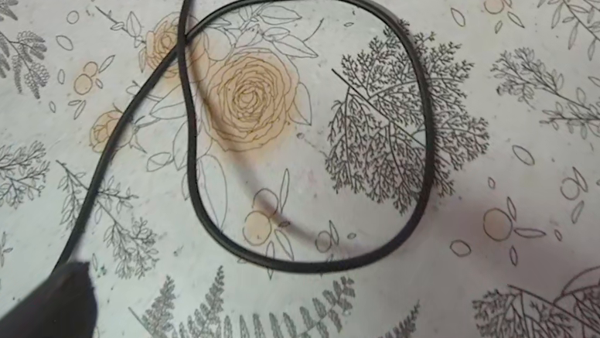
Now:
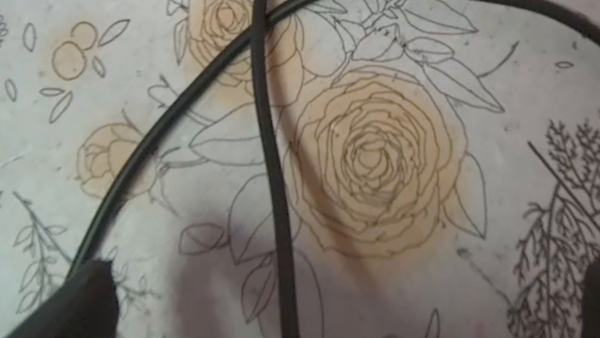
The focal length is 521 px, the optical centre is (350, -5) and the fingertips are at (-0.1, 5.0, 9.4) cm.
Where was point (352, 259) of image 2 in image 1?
[240, 152]
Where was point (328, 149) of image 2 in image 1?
[224, 98]
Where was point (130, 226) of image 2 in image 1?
[119, 163]
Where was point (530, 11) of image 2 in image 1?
[328, 0]
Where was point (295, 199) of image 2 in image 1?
[207, 128]
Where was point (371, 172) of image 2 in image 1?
[248, 105]
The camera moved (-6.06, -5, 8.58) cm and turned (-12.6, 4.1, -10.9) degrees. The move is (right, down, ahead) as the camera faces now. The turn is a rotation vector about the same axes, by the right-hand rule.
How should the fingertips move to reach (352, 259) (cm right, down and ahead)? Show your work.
Same point in image 1: (240, 152)
Lens distortion: small
Corrected for the turn = (240, 152) rotated by (12.6, -4.1, 10.9) degrees = (189, 9)
Disparity in y = 9 - 259 = -250 px
Pixels from centre = 9 - (-5) = 14 px
Depth = (focal length * move down - pixels from centre * move ahead) / disparity = (521 * (-5) - 14 * 8.58) / (-250) = (-2605 - 120.12) / (-250) = -2725.12 / (-250) = 10.9 cm
Right of the camera ~ 0.1 cm
Down from the camera ~ 5.2 cm
Offset = (right, down, depth) - fingertips = (0.1, 5.2, 10.9) - (-0.1, 5.0, 9.4) = (0.2, 0.2, 1.5) cm
If I closed now, would that point be between the fingertips? maybe
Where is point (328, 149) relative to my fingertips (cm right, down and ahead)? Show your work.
Same point in image 1: (224, 98)
Lens distortion: small
Corrected for the turn = (224, 98) rotated by (12.6, -4.1, 10.9) degrees = (179, -46)
Disparity in y = -46 - 149 = -195 px
Pixels from centre = -46 - (-5) = -41 px
Depth = (focal length * move down - pixels from centre * move ahead) / disparity = (521 * (-5) - (-41) * 8.58) / (-195) = (-2605 - (-351.78)) / (-195) = -2253.22 / (-195) = 11.6 cm
Right of the camera ~ -0.5 cm
Down from the camera ~ 3.2 cm
Offset = (right, down, depth) - fingertips = (-0.5, 3.2, 11.6) - (-0.1, 5.0, 9.4) = (-0.4, -1.8, 2.2) cm
If I closed now, would that point be between the fingertips? no
